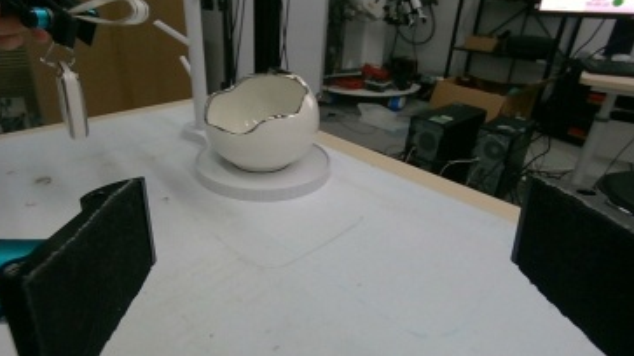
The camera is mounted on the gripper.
Width across the white egg-shaped bowl, please. Measure in inches.
5.2

How far away from the viewer does the white egg-shaped bowl sit, in inches?
15.4

